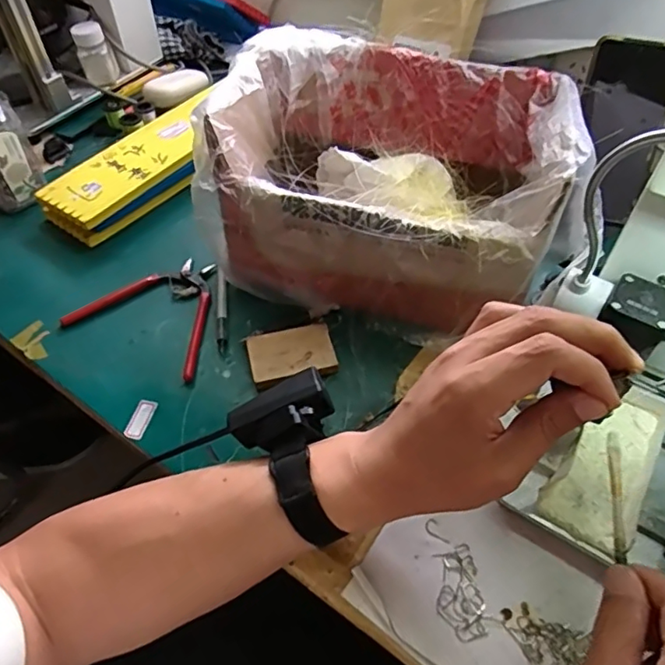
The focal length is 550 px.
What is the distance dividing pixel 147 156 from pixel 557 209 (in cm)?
43.8

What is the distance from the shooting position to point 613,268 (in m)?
0.410

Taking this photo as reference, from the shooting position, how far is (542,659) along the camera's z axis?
0.338m

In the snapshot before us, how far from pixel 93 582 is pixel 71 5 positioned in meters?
0.698

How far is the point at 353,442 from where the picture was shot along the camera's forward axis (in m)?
0.345

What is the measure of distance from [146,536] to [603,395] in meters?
0.273

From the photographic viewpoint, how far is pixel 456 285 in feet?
1.407

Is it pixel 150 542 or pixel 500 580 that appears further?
pixel 500 580

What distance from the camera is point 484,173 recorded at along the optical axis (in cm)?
49.6

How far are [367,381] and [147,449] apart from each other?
185 millimetres

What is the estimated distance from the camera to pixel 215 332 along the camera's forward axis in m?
0.493

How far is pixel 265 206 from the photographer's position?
43.7 cm

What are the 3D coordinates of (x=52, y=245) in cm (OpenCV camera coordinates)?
(-29.2, -9.0, 57.1)

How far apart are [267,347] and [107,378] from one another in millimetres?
137

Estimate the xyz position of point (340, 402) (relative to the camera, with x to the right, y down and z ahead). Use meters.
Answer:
(0.007, 0.059, 0.460)

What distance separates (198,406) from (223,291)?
0.415 feet

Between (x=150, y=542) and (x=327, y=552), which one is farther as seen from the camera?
(x=327, y=552)

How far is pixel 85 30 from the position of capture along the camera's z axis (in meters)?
0.679

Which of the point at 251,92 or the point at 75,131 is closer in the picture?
the point at 251,92

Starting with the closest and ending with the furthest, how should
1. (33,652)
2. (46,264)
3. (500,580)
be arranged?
(33,652), (500,580), (46,264)

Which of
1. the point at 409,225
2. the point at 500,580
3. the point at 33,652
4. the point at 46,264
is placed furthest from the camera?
the point at 46,264

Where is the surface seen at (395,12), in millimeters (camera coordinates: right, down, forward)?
(74, -376, 642)

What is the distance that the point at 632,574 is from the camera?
0.291 m
